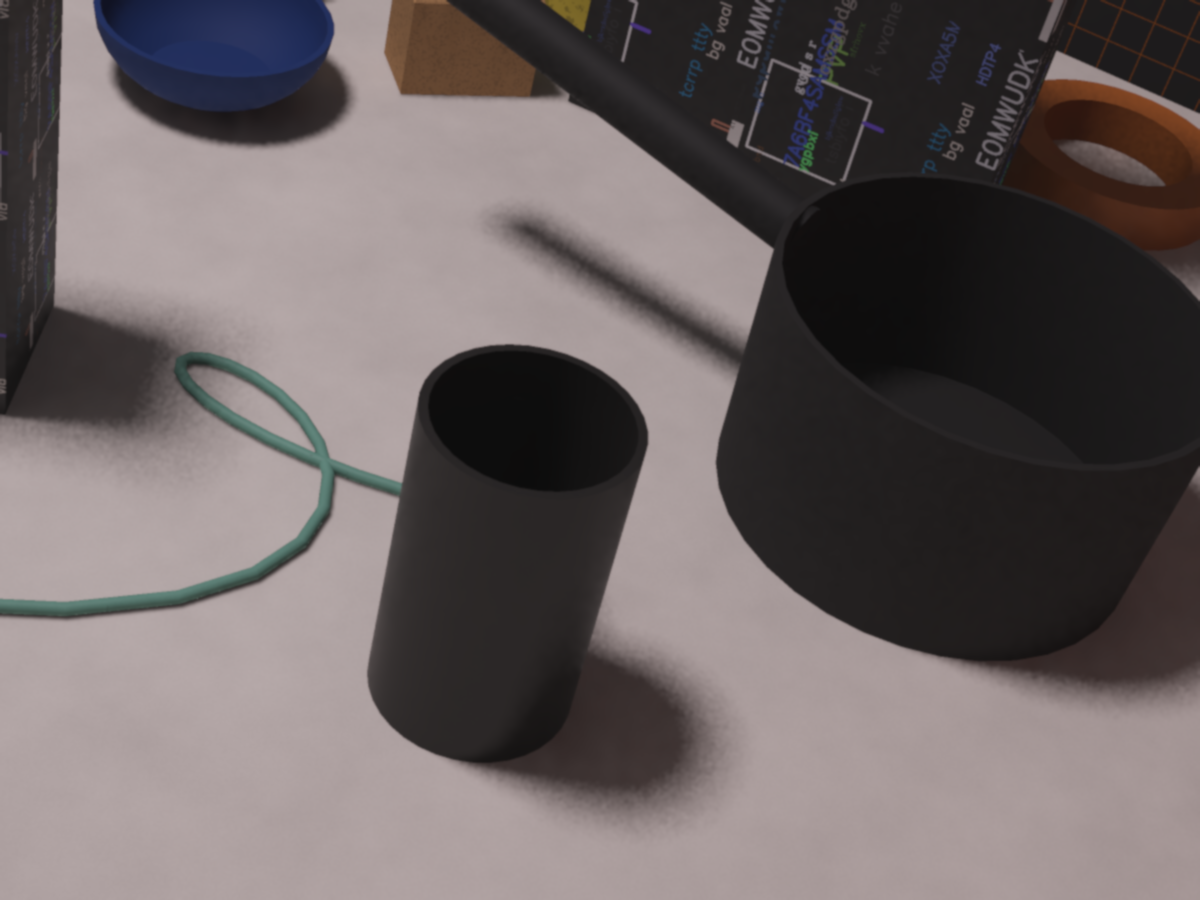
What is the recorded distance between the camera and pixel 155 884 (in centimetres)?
54.9

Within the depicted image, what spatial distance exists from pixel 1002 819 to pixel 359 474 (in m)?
0.251

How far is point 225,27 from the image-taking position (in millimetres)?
888

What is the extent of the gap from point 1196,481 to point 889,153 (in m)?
0.197

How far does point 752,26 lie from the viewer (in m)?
0.854

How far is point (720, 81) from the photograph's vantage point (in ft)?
2.873

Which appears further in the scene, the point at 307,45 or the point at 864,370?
the point at 307,45

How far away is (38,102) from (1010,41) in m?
0.398

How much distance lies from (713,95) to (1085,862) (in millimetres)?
404

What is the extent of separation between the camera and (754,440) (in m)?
0.692

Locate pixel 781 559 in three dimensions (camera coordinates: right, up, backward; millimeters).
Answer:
(65, -39, -694)

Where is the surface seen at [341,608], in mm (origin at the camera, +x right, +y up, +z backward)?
(-86, -53, -643)

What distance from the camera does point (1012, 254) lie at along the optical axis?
0.765m

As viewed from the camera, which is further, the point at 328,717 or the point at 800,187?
the point at 800,187

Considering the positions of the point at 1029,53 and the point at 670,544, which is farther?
the point at 1029,53

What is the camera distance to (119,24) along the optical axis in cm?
85.6

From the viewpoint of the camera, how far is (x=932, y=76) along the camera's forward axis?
830mm
